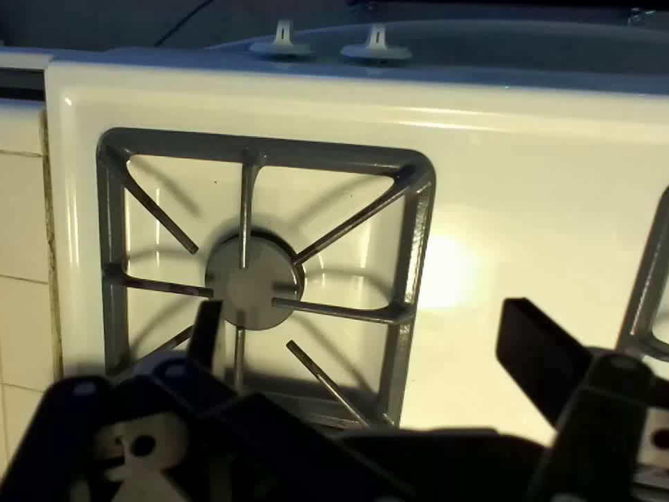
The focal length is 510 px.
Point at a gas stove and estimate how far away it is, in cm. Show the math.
Position in the image: (363, 199)
Edge pixels: (55, 230), (646, 260)
Size in the image = √((646 − 55)² + (260 − 230)²) = 592 px
Physical size ≈ 45.4 cm
Distance = focal length × physical size ÷ size in the image = 510 × 45.4 ÷ 592 = 39.1 cm
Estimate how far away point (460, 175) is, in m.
0.364
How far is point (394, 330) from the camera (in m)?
0.411
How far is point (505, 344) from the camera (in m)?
0.158
